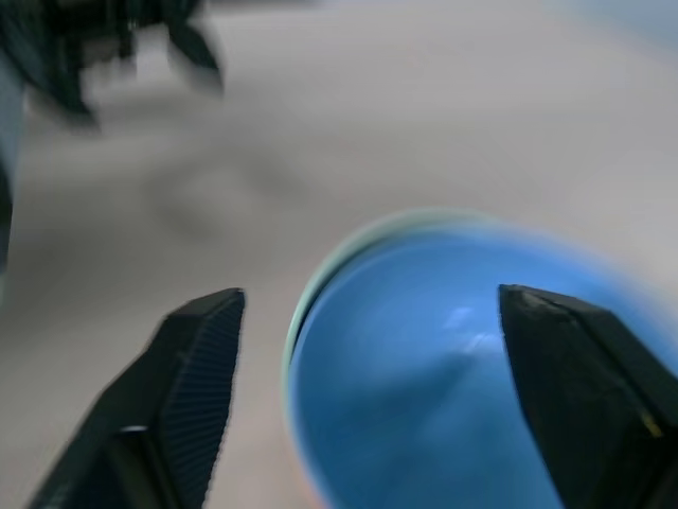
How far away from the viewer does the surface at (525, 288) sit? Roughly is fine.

Roughly 9 centimetres

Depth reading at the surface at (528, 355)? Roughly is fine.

Roughly 8 centimetres

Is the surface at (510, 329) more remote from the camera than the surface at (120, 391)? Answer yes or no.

Yes

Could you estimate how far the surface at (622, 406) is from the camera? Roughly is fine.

Roughly 6 centimetres

